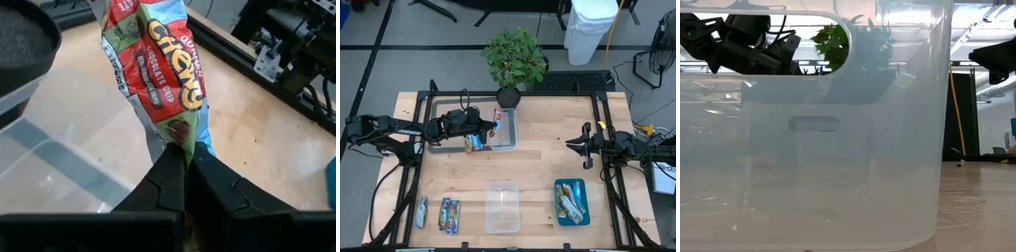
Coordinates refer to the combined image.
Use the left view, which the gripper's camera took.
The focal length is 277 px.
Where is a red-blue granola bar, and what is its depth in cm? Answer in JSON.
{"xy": [157, 49], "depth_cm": 9.1}
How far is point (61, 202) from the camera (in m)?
0.233
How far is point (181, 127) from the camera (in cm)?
9.2
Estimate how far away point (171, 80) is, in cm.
9.1
